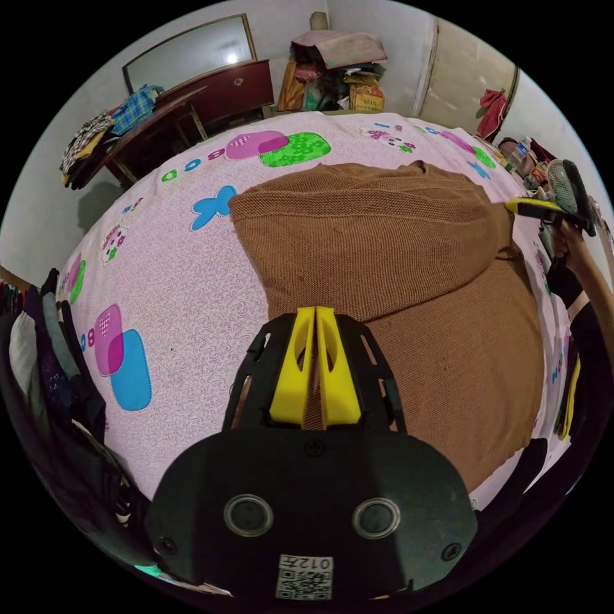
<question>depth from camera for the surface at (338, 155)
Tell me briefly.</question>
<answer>The range from the camera to the surface at (338, 155) is 26.4 centimeters.</answer>
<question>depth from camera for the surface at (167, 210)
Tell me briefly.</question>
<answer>The range from the camera to the surface at (167, 210) is 25.5 centimeters.</answer>
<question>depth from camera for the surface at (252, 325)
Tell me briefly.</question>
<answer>The range from the camera to the surface at (252, 325) is 20.1 centimeters.</answer>
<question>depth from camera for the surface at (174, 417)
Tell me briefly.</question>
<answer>The range from the camera to the surface at (174, 417) is 17.9 centimeters.</answer>
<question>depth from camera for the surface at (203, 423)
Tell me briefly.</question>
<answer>The range from the camera to the surface at (203, 423) is 17.8 centimeters.</answer>
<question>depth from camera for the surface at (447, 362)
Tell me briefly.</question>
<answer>The range from the camera to the surface at (447, 362) is 17.9 centimeters.</answer>
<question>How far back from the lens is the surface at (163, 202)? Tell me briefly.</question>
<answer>The distance between the lens and the surface at (163, 202) is 26.1 centimeters.</answer>
